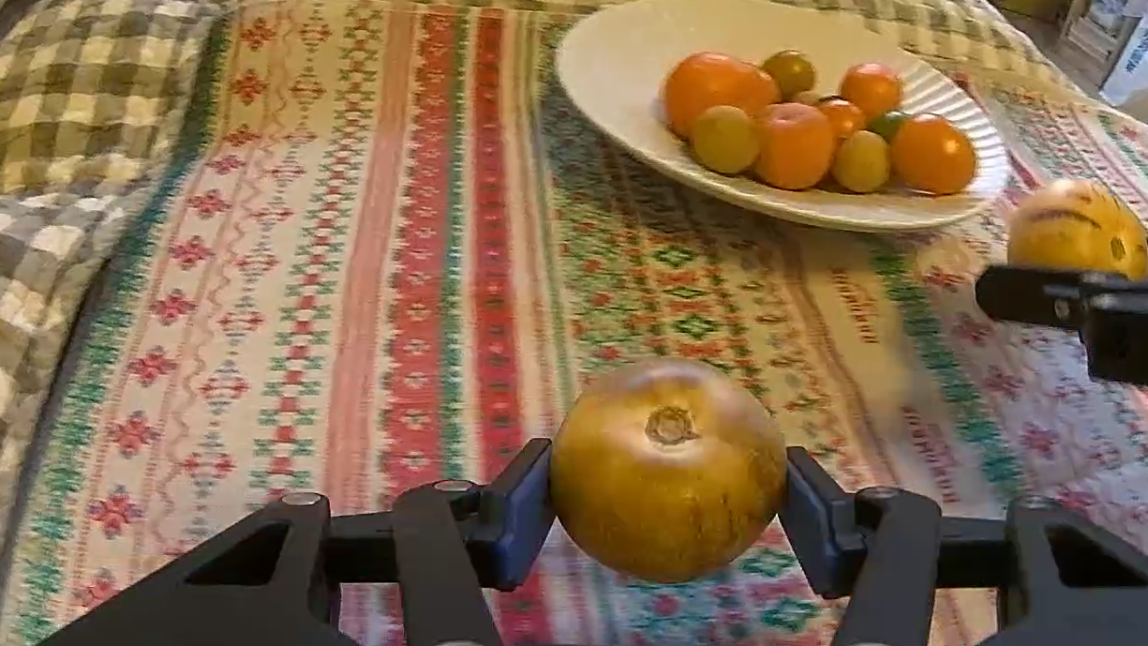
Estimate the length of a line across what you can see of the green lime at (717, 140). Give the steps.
Real span ≈ 2.7 cm
Endpoints: (690, 140), (758, 140)
Span in pixels = 758 − 690 = 68 px
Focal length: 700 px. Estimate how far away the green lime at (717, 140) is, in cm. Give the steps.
Depth = focal length × real span ÷ span in pixels = 700 × 2.7 ÷ 68 = 27.8 cm
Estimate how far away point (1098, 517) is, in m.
0.204
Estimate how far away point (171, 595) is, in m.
0.060
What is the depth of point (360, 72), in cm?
31.6
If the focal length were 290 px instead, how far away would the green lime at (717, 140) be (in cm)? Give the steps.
Depth = focal length × real span ÷ span in pixels = 290 × 2.7 ÷ 68 = 11.5 cm
